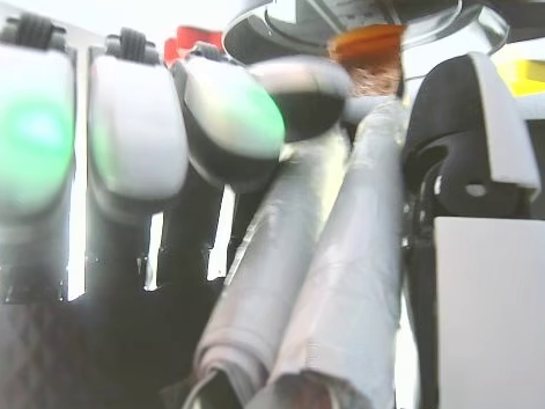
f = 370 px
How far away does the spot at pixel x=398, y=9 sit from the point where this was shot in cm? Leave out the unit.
20.8

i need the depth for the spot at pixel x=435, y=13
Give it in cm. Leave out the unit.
20.5

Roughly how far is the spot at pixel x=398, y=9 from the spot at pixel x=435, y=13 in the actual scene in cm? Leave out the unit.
1.9

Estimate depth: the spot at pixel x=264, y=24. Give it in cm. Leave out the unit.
24.9

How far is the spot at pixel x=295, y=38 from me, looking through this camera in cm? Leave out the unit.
26.4

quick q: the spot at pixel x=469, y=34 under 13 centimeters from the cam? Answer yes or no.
no

